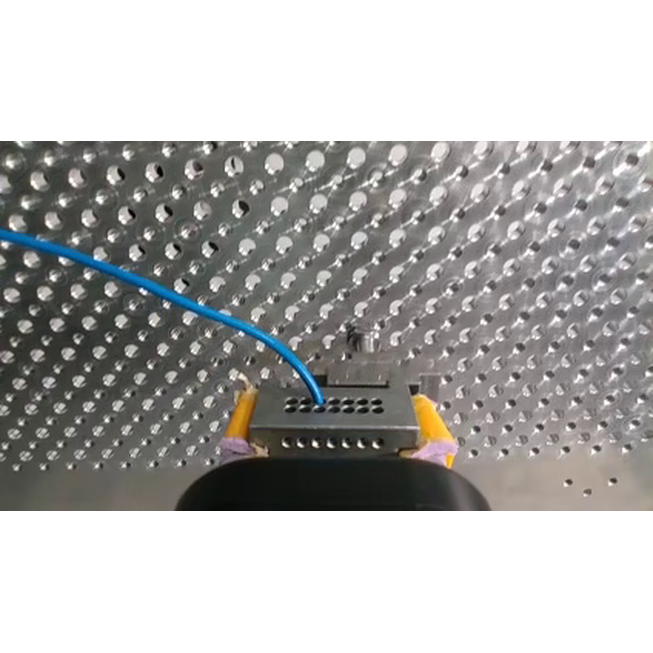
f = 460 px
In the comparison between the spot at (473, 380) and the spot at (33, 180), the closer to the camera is the spot at (33, 180).
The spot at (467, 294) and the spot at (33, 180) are 23.4 cm apart.
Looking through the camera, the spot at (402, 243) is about 24.5 cm away.
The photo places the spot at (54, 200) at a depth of 24.0 cm.
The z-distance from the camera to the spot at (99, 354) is 28.7 cm.
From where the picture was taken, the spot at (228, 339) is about 27.6 cm away.
